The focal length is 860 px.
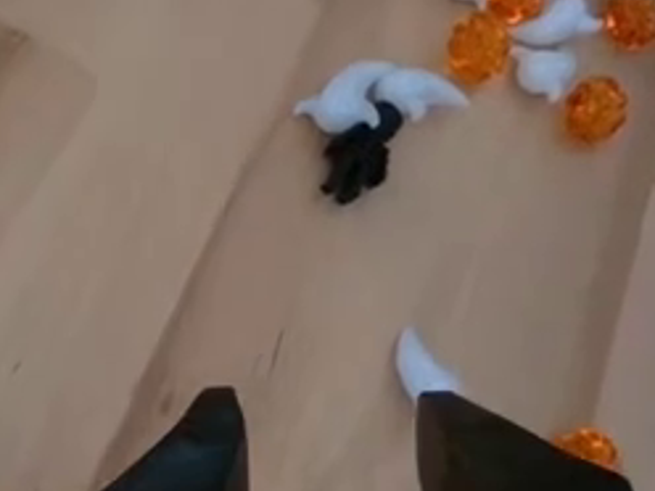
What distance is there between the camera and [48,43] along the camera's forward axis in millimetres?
241

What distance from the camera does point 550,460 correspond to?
0.278ft

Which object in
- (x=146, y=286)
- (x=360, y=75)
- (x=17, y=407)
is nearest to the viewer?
(x=17, y=407)

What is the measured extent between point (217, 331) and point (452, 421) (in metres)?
0.149

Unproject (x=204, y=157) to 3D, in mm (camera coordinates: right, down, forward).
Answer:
(-36, -26, 251)

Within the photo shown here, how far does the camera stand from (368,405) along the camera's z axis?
250 mm

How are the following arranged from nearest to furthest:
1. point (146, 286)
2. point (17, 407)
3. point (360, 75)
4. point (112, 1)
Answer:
point (17, 407) → point (146, 286) → point (112, 1) → point (360, 75)

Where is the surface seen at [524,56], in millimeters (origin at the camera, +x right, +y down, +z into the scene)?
(68, -66, 310)

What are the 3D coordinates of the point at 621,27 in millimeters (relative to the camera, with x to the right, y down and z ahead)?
(111, -82, 337)

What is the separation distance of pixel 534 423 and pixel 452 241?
63 millimetres

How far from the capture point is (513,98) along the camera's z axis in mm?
308

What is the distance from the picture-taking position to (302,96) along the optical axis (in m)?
0.272

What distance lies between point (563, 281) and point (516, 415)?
52mm

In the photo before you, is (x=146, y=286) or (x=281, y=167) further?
(x=281, y=167)

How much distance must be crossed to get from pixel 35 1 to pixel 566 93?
185mm

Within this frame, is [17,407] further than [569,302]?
No

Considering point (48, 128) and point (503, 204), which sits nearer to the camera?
point (48, 128)

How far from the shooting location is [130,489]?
7.5 cm

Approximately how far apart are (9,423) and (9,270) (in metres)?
0.040

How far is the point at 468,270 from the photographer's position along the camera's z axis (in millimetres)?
279

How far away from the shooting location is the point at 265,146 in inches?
10.26

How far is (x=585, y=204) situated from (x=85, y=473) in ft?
0.636

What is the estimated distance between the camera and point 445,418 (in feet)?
0.318
